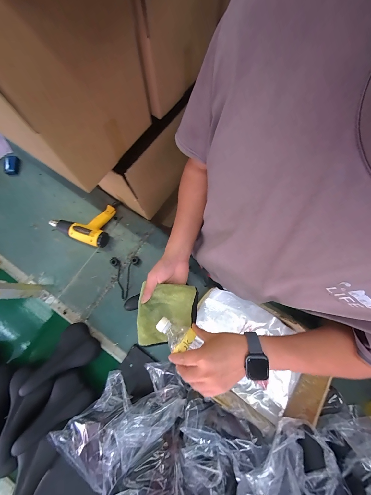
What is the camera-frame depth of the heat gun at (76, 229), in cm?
86.2
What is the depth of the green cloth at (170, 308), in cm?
44.9
